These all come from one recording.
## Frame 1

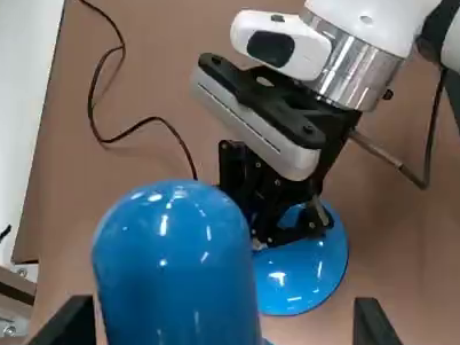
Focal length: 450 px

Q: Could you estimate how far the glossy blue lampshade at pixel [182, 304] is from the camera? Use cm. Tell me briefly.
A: Approximately 13.0 cm.
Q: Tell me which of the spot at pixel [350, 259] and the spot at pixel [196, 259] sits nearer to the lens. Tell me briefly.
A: The nearer one is the spot at pixel [196, 259].
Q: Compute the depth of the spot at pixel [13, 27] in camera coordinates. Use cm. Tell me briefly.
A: It's 68.8 cm away.
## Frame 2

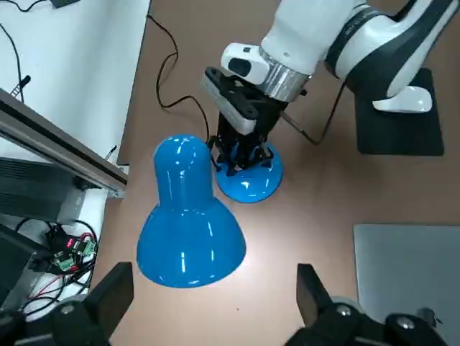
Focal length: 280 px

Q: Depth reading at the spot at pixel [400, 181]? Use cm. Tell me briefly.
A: Roughly 53.0 cm from the viewpoint.
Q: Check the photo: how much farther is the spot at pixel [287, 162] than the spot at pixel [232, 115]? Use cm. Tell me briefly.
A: Estimated 20.5 cm.
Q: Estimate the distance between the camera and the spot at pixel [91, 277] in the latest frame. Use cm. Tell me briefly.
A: 55.7 cm, roughly.
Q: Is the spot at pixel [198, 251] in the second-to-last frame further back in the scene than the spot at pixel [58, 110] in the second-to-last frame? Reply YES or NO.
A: NO
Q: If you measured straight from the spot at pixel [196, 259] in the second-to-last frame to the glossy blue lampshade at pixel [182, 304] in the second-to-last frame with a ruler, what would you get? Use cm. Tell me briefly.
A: 1.3 cm or so.
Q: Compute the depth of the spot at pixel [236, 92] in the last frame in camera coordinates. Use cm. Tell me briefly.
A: Maybe 38.1 cm.
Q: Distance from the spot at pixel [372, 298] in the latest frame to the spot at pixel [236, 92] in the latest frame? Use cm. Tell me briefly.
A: Around 40.4 cm.
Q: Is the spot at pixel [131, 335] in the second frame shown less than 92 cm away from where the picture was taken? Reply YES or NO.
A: YES
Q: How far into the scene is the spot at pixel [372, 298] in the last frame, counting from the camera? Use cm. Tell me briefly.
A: Looks like 46.7 cm.
